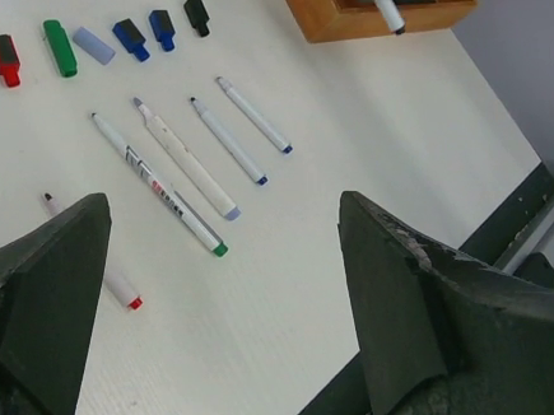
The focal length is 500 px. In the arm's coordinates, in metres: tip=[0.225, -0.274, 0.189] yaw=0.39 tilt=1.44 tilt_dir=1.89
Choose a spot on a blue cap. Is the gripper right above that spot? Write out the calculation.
Blue cap: pixel (85, 38)
Spot straight below the gripper: (80, 315)
Gap right in the image ≈ -0.027 m
Gap up in the image ≈ 0.185 m
Image right, in the arm's axes = (cos(yaw), sin(yaw)) = (cos(0.39), sin(0.39)) = (0.925, 0.380)
Image up, in the arm's axes = (-sin(yaw), cos(yaw)) = (-0.380, 0.925)
Move = gap right * image right + gap up * image up = -0.027 * (0.925, 0.380) + 0.185 * (-0.380, 0.925) = (-0.095, 0.161) m
New position = tip + move = (0.225, -0.274) + (-0.095, 0.161) = (0.130, -0.113) m
Distance to move = sqrt((-0.095)^2 + 0.161^2) = 0.187 m
Lined up (within 0.02 m)? 0.187 >= 0.02, so no
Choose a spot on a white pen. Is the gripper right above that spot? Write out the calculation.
White pen: pixel (170, 197)
Spot straight below the gripper: (80, 315)
Gap right in the image ≈ 0.046 m
Gap up in the image ≈ 0.078 m
Image right, in the arm's axes = (cos(yaw), sin(yaw)) = (cos(0.39), sin(0.39)) = (0.925, 0.380)
Image up, in the arm's axes = (-sin(yaw), cos(yaw)) = (-0.380, 0.925)
Move = gap right * image right + gap up * image up = 0.046 * (0.925, 0.380) + 0.078 * (-0.380, 0.925) = (0.013, 0.090) m
New position = tip + move = (0.225, -0.274) + (0.013, 0.090) = (0.238, -0.184) m
Distance to move = sqrt(0.013^2 + 0.090^2) = 0.091 m
Lined up (within 0.02 m)? 0.091 >= 0.02, so no
